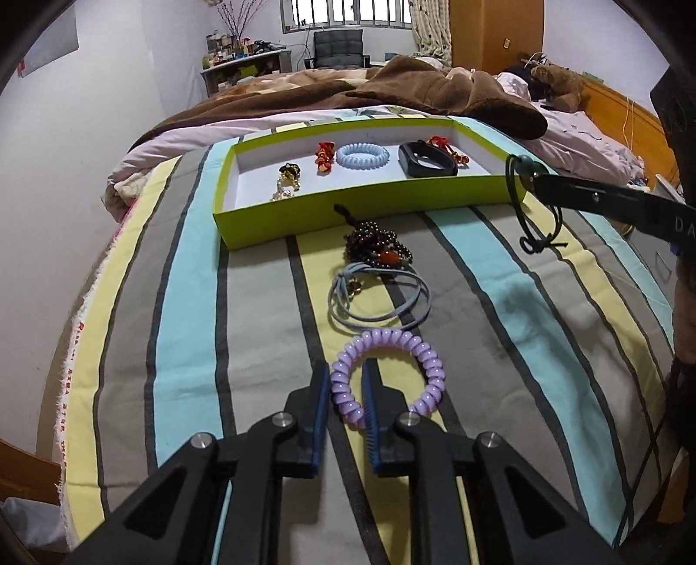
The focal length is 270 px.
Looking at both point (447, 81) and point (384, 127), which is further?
point (447, 81)

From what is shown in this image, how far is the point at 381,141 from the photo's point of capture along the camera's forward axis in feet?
0.92

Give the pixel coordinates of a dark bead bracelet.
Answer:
[378,245]

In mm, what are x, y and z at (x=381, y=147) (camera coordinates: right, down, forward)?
(40, -161, 251)

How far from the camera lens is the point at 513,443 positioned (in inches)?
3.77

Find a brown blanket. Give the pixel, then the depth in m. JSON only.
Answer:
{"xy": [391, 91], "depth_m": 0.535}

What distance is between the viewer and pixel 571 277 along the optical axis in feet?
0.50

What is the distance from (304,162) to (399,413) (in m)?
0.26

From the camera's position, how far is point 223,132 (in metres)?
0.47

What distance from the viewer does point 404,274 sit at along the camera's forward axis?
155mm

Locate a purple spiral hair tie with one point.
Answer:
(386, 373)

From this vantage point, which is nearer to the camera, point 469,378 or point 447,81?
point 469,378

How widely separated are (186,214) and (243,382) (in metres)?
0.19

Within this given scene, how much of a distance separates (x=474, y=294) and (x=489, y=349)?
37 mm

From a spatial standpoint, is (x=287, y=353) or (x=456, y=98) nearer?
(x=287, y=353)

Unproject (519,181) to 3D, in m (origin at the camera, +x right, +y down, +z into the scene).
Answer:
(0.161, -0.108, 0.189)

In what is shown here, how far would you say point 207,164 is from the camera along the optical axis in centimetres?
28.4

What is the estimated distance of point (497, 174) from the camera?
0.24 m

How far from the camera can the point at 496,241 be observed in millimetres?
178

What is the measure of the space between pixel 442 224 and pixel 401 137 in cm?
16.9
